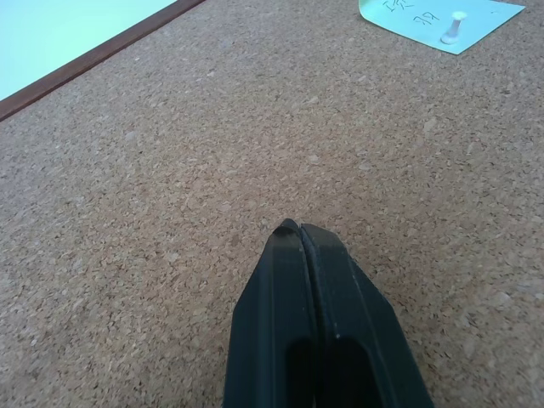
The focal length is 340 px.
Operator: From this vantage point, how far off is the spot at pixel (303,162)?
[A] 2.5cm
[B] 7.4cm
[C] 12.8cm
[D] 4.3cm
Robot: C
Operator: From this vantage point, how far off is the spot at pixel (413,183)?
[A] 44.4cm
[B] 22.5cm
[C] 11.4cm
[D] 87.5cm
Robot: C
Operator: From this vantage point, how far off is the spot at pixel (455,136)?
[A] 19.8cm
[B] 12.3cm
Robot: B
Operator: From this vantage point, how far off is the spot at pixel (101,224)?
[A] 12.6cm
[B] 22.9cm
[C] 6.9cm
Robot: A
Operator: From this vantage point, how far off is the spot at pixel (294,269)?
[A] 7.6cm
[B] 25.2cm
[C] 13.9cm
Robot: A
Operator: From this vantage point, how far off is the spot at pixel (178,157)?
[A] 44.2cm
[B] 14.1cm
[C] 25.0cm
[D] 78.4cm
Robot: B
